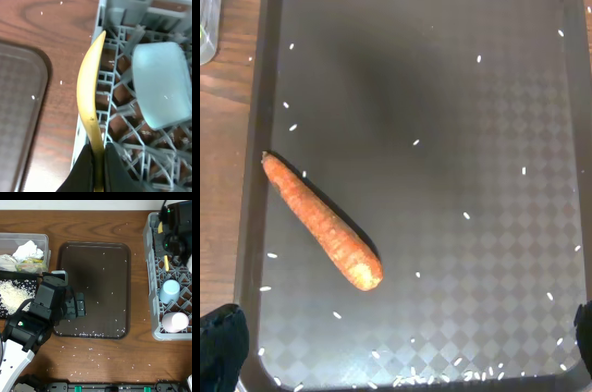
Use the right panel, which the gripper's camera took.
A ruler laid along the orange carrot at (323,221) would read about 132 millimeters.
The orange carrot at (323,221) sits 254 millimeters from the camera.
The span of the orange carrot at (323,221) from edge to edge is 21 millimeters.
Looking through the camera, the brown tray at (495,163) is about 315 millimeters away.
